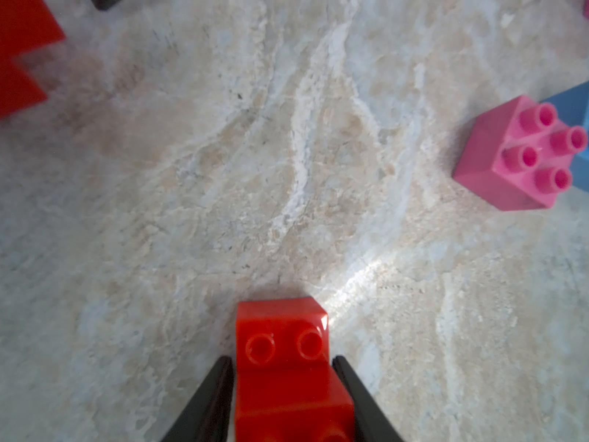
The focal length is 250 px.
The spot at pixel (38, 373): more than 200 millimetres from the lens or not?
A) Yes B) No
B
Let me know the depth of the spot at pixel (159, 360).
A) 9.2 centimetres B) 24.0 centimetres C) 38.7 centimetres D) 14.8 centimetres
A
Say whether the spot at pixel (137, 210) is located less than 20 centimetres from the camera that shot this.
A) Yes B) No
A
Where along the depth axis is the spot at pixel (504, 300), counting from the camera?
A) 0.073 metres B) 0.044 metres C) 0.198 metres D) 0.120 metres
D
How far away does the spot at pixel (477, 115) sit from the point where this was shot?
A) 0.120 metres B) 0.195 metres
A
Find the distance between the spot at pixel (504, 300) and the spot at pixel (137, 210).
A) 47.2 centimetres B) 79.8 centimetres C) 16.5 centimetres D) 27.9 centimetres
C
